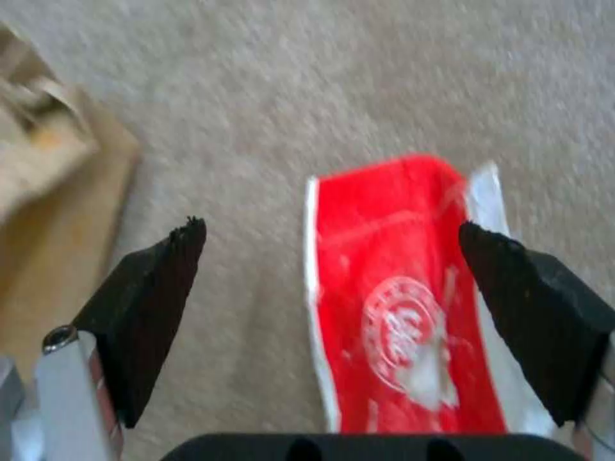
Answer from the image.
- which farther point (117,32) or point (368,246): point (117,32)
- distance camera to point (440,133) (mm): 222
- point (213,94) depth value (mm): 232
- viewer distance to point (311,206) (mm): 175
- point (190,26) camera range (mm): 259
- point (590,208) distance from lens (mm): 201
